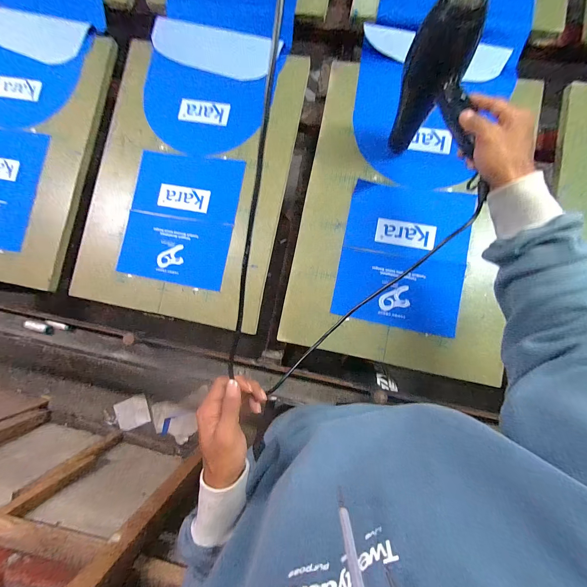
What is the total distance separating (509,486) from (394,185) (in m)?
0.525

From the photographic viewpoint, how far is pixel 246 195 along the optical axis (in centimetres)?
59.1

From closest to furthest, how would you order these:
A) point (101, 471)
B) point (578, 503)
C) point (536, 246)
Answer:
point (578, 503) < point (536, 246) < point (101, 471)

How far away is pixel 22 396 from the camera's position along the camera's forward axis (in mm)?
1395

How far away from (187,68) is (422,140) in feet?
1.878

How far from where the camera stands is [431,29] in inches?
13.76

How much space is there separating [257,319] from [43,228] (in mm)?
560

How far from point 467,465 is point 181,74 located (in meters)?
0.882

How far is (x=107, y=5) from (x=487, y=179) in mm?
948

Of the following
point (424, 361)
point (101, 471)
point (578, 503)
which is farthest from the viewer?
point (101, 471)

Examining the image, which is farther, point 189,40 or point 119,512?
point 119,512

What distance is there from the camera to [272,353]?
63.2cm

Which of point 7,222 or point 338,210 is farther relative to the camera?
point 7,222

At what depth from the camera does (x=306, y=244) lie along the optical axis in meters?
0.568

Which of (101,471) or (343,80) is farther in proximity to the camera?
(101,471)

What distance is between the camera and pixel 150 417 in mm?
1376

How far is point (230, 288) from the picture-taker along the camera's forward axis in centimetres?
57.9

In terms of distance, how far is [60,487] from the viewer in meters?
1.001

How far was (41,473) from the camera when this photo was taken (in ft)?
3.468

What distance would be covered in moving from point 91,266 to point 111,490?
40.55 inches

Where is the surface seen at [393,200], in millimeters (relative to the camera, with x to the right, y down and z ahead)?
(212, -199, 559)

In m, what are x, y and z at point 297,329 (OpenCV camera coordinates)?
(0.009, 0.078, 0.562)

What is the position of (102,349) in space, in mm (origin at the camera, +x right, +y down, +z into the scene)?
(-434, 127, 594)
